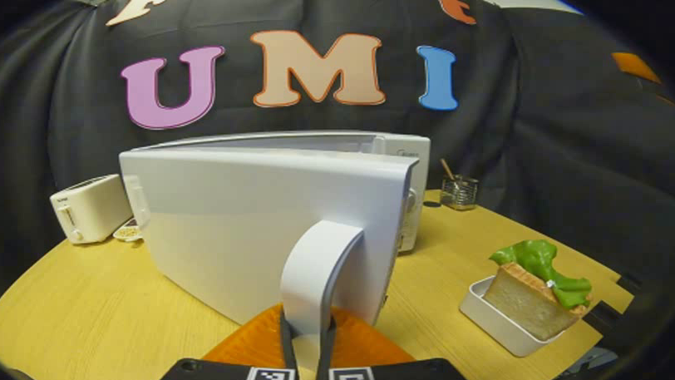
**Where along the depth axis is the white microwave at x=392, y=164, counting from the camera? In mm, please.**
105 millimeters.

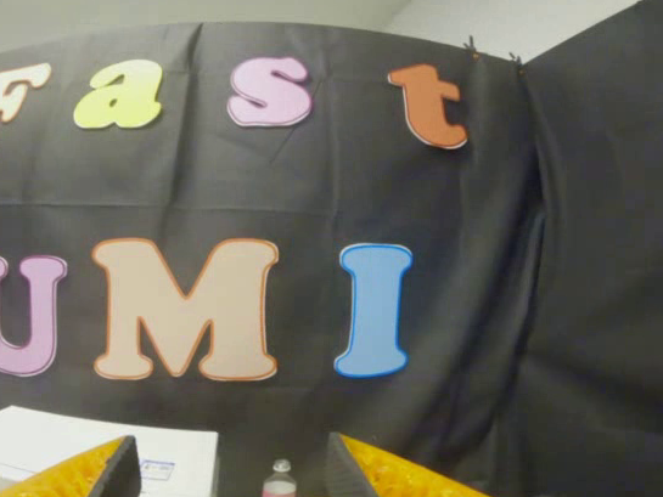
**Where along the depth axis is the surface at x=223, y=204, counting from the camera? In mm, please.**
745 millimeters.

